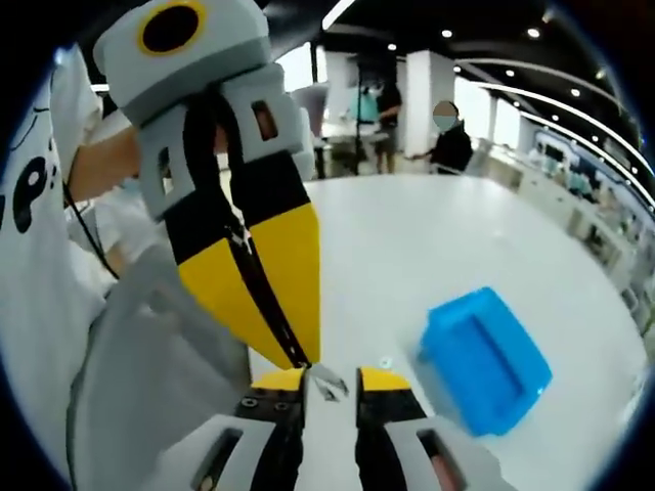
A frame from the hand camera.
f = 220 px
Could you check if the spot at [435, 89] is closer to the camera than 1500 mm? Nope
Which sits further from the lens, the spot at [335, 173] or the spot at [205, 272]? As for the spot at [205, 272] and the spot at [335, 173], the farther away is the spot at [335, 173].
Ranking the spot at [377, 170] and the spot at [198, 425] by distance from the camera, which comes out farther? Depth comparison of the spot at [377, 170] and the spot at [198, 425]: the farther is the spot at [377, 170].
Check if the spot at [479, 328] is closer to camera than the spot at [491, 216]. Yep
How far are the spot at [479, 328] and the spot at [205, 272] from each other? As the crow flies, the spot at [479, 328] to the spot at [205, 272] is 336 mm.
